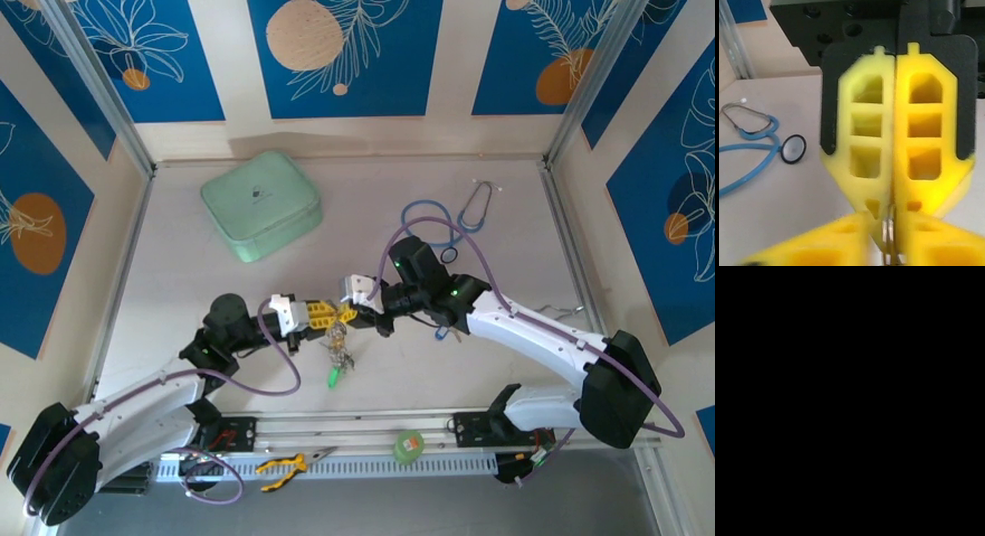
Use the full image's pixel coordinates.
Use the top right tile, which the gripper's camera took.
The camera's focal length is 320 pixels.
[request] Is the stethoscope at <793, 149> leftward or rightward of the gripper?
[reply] left
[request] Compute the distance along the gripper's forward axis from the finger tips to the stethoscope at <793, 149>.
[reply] 34.0 cm
